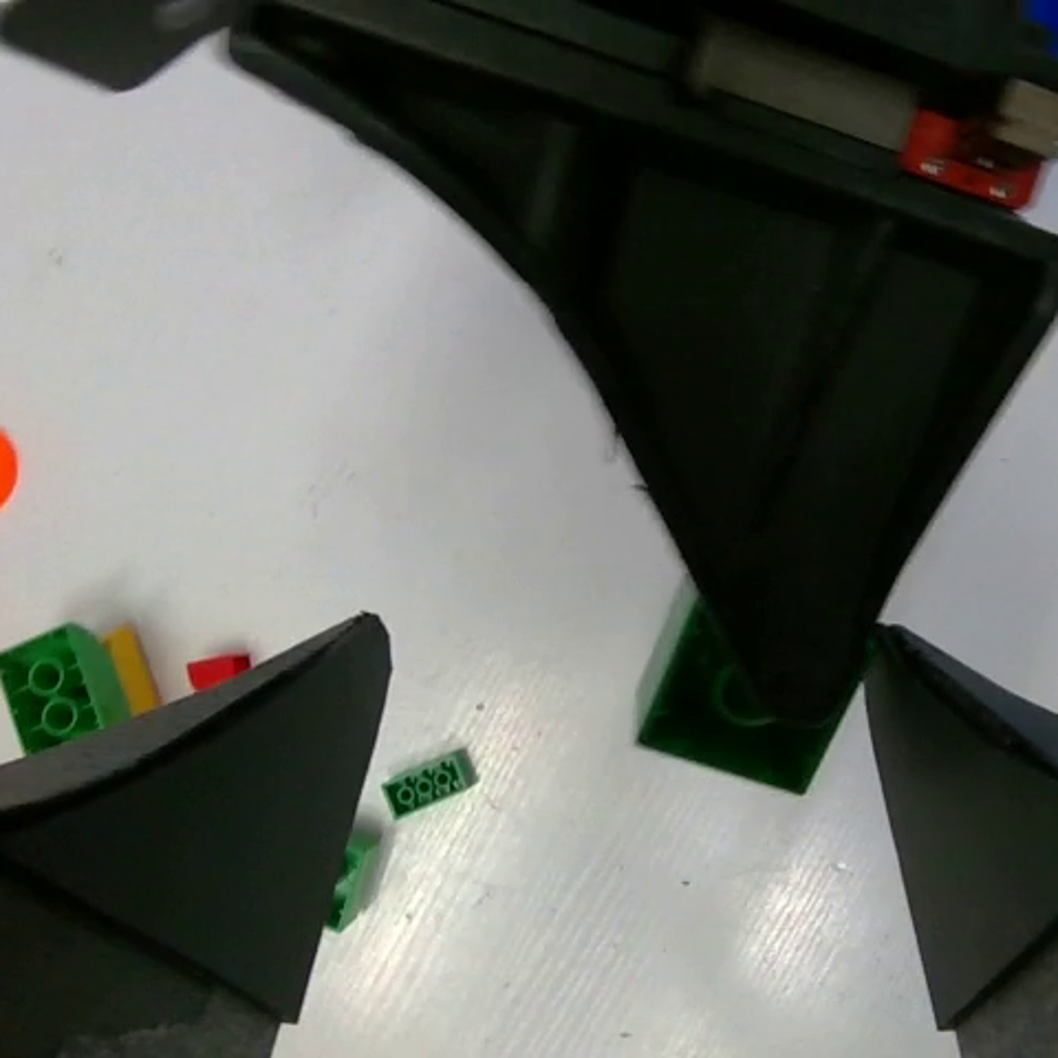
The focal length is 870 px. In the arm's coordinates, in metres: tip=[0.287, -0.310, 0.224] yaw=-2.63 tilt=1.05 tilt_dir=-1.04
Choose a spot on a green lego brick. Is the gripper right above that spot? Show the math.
Green lego brick: pixel (60, 684)
Going straight down, the gripper lands at: (658, 663)
Gap right in the picture: about -0.225 m
Gap up in the picture: about -0.012 m
Picture right, in the arm's axes = (cos(yaw), sin(yaw)) = (cos(-2.63), sin(-2.63)) = (-0.872, -0.490)
Picture up, in the arm's axes = (-sin(yaw), cos(yaw)) = (0.490, -0.872)
Move = gap right * picture right + gap up * picture up = -0.225 * (-0.872, -0.490) + (-0.012) * (0.490, -0.872) = (0.190, 0.121) m
Target = tip + move = (0.287, -0.310) + (0.190, 0.121) = (0.477, -0.189) m
Length of the move = sqrt(0.190^2 + 0.121^2) = 0.225 m
Lined up (within 0.02 m)? 0.225 >= 0.02, so no
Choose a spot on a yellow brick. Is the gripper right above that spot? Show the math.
Yellow brick: pixel (124, 649)
Going straight down, the gripper lands at: (658, 663)
Gap right in the picture: about -0.220 m
Gap up in the picture: about 0.002 m
Picture right, in the arm's axes = (cos(yaw), sin(yaw)) = (cos(-2.63), sin(-2.63)) = (-0.872, -0.490)
Picture up, in the arm's axes = (-sin(yaw), cos(yaw)) = (0.490, -0.872)
Move = gap right * picture right + gap up * picture up = -0.220 * (-0.872, -0.490) + 0.002 * (0.490, -0.872) = (0.193, 0.106) m
Target = tip + move = (0.287, -0.310) + (0.193, 0.106) = (0.480, -0.204) m
Length of the move = sqrt(0.193^2 + 0.106^2) = 0.220 m
Lined up (within 0.02 m)? 0.220 >= 0.02, so no
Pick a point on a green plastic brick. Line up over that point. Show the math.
Green plastic brick: pixel (437, 781)
Going straight down, the gripper lands at: (658, 663)
Gap right in the picture: about -0.089 m
Gap up in the picture: about -0.049 m
Picture right, in the arm's axes = (cos(yaw), sin(yaw)) = (cos(-2.63), sin(-2.63)) = (-0.872, -0.490)
Picture up, in the arm's axes = (-sin(yaw), cos(yaw)) = (0.490, -0.872)
Move = gap right * picture right + gap up * picture up = -0.089 * (-0.872, -0.490) + (-0.049) * (0.490, -0.872) = (0.054, 0.086) m
Target = tip + move = (0.287, -0.310) + (0.054, 0.086) = (0.341, -0.224) m
Length of the move = sqrt(0.054^2 + 0.086^2) = 0.102 m
Already lined up (within 0.02 m)? 0.102 >= 0.02, so no
